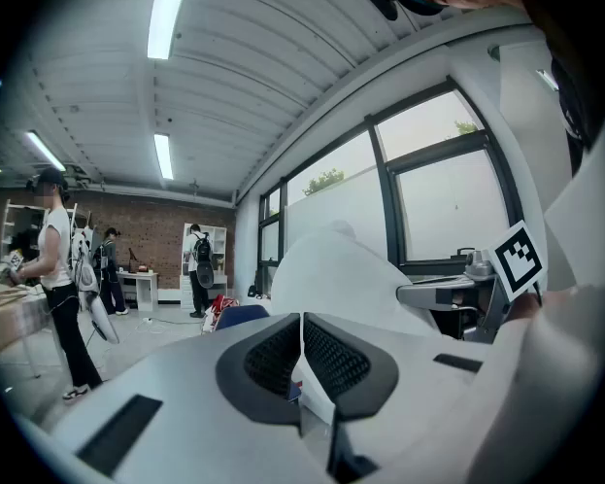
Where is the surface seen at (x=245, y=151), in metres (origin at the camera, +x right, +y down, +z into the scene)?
(-0.989, -1.577, 2.226)

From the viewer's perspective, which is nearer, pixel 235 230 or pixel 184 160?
pixel 184 160

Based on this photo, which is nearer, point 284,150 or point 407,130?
point 407,130

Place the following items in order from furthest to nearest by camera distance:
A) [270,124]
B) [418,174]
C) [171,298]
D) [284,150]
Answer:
[171,298] > [284,150] > [270,124] > [418,174]

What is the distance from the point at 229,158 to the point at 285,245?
1937 millimetres

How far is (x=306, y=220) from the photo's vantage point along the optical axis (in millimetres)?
2133

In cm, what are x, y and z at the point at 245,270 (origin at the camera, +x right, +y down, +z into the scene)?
(-125.1, 62.8, 307.2)

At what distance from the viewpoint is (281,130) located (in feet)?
6.11

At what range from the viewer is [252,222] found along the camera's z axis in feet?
10.61

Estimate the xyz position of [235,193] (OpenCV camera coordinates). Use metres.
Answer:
(-1.824, -1.315, 3.714)

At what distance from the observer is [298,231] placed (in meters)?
2.26

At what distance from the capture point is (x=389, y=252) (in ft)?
3.60

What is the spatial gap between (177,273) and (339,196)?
3986 millimetres

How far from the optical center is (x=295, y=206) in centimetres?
237.3

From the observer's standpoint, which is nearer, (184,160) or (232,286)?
(184,160)

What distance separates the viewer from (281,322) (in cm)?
8.6

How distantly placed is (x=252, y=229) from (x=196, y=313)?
83.14 inches

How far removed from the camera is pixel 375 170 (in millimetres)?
1333

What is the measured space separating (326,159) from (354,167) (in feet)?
1.77

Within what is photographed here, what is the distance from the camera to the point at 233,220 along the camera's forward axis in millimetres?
4008

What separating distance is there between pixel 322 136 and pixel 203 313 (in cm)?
364.9

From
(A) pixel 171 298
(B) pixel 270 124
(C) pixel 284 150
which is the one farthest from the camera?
(A) pixel 171 298

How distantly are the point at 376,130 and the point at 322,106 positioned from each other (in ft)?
2.16
